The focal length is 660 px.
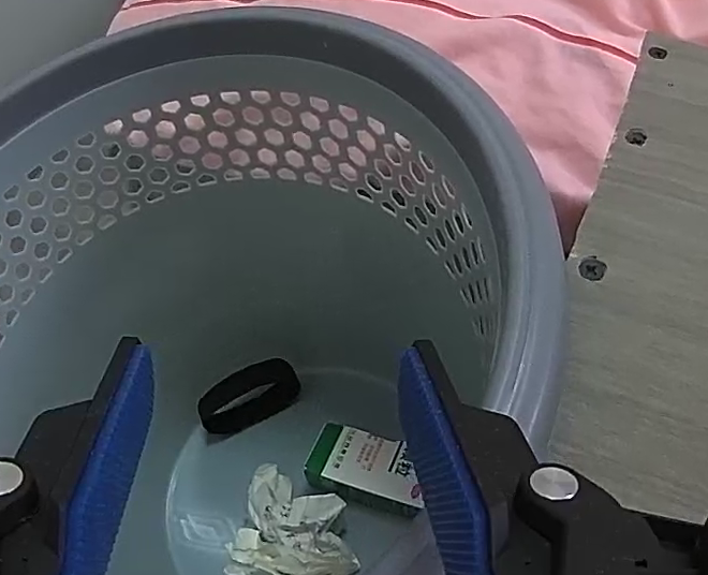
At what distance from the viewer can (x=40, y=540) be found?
0.237ft

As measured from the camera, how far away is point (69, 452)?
0.09 meters

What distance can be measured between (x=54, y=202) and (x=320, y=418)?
0.22 meters

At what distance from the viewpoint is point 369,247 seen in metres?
0.31

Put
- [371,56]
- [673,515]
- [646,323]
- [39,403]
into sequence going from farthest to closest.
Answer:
[39,403], [371,56], [646,323], [673,515]

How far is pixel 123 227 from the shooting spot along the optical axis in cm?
32.0

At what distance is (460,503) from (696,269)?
13.1 cm

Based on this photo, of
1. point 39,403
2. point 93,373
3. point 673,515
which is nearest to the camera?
point 673,515

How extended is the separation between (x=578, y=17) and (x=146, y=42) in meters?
0.26

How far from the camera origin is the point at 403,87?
21.4cm

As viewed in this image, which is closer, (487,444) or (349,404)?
(487,444)

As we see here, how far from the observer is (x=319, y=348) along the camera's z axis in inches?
16.18

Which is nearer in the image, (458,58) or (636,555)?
(636,555)

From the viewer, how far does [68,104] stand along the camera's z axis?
26.5 cm

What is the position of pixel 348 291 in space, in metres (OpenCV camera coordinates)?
(-0.003, 0.002, 0.355)

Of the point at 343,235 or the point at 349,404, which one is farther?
the point at 349,404

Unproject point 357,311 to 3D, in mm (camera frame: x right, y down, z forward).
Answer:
(2, 13, 365)

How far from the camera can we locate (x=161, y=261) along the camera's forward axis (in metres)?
0.34

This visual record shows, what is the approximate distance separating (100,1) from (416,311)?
126.1 cm

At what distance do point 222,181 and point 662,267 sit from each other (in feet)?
0.69

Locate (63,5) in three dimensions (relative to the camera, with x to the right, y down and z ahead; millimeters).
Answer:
(-594, -571, 1174)

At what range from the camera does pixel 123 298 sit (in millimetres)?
342

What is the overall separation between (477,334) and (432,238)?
0.05 meters
